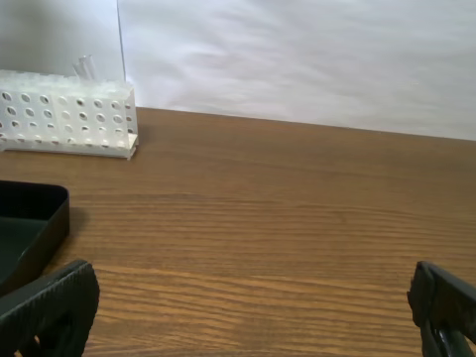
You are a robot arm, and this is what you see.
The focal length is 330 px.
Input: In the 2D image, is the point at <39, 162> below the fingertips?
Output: No.
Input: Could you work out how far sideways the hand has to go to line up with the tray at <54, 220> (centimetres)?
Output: Approximately 18.1 centimetres to the left.
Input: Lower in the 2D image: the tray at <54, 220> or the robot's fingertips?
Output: The robot's fingertips are lower in the 2D image.
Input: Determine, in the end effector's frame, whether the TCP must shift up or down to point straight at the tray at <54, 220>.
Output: Move the gripper down.
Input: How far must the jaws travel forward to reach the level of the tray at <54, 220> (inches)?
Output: 6.4 inches forward.
